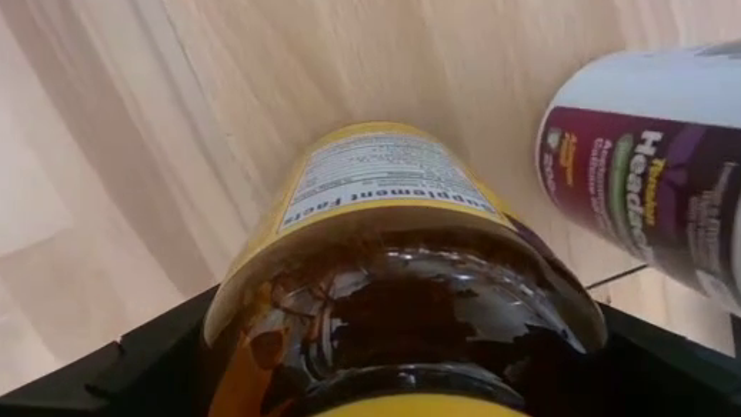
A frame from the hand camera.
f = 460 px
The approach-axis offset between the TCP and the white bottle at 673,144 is 0.007m.
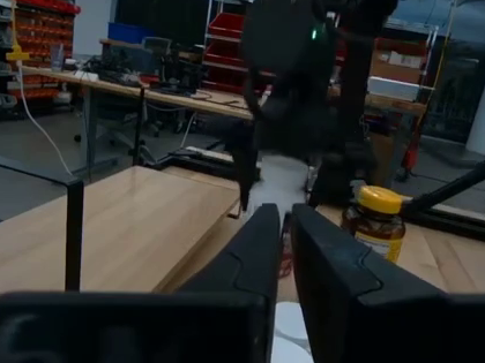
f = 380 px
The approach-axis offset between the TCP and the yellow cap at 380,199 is 0.273m.
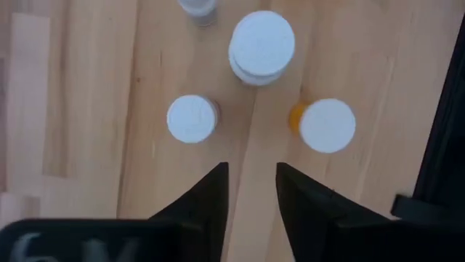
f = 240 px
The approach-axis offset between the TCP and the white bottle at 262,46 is 0.083m.
